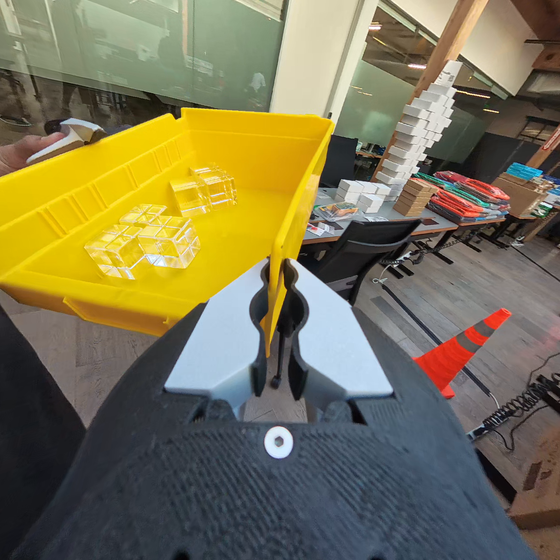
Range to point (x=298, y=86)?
10.1 ft
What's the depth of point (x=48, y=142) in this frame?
0.7 ft
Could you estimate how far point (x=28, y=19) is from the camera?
6.0 ft
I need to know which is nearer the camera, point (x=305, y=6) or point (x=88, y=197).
point (x=88, y=197)
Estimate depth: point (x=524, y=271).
12.7 ft
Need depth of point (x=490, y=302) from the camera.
9.1 ft
